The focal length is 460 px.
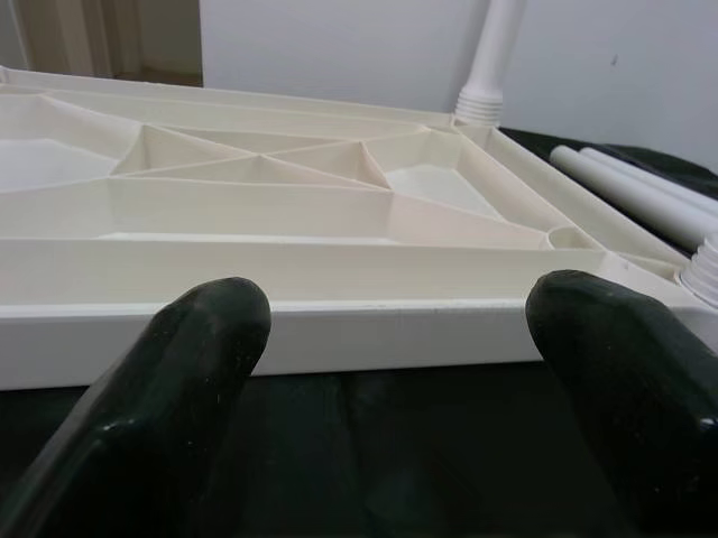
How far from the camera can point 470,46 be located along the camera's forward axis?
20.71 inches

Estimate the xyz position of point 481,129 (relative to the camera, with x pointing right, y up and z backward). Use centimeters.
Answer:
(11.7, 13.7, -45.3)

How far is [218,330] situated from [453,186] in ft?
1.104

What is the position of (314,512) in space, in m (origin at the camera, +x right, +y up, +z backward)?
(-0.015, -0.076, -0.138)

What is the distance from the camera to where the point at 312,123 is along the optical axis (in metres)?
0.368

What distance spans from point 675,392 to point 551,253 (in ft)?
0.460

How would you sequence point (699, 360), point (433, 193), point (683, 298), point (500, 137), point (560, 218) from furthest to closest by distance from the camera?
point (500, 137) → point (433, 193) → point (560, 218) → point (683, 298) → point (699, 360)

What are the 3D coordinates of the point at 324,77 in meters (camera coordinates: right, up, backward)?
(-0.046, 0.219, -0.525)

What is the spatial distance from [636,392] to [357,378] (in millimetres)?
128

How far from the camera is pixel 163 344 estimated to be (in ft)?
0.215

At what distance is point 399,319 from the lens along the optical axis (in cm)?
16.9

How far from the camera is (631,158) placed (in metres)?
0.573

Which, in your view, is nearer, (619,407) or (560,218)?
(619,407)

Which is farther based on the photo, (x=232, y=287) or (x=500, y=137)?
(x=500, y=137)

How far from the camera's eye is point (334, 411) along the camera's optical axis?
0.555ft

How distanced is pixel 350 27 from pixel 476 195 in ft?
0.868

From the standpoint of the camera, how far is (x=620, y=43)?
0.543 meters

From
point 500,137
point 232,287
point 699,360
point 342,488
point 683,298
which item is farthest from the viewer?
point 500,137

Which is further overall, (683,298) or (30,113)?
(30,113)

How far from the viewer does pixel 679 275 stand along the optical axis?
0.232m

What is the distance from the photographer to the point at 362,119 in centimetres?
39.0

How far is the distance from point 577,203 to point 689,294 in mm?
153

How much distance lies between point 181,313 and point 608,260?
0.650ft
